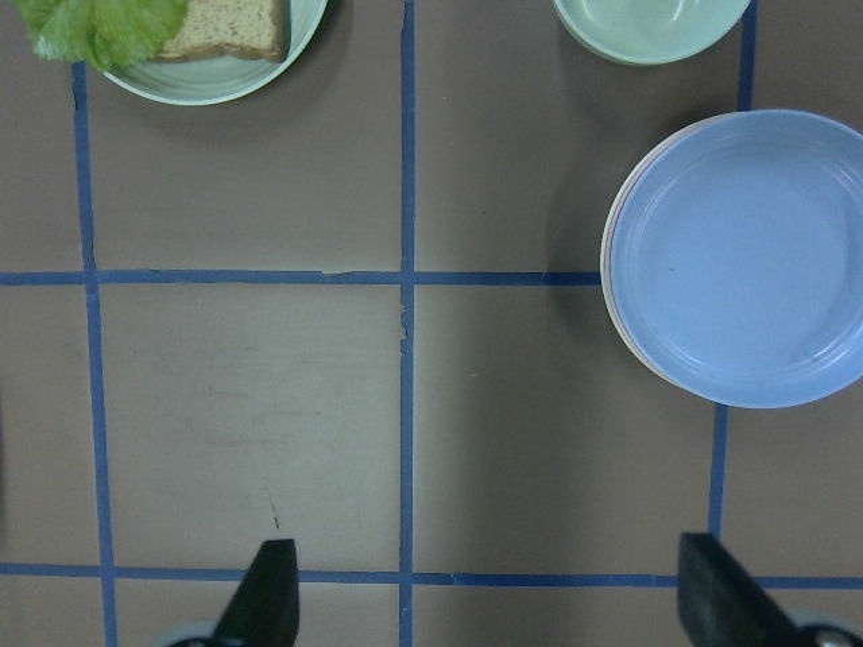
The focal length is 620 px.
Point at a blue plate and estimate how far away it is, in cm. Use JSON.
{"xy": [735, 266], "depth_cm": 45.8}
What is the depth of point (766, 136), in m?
0.427
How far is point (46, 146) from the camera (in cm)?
46.8
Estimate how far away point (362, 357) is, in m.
0.481
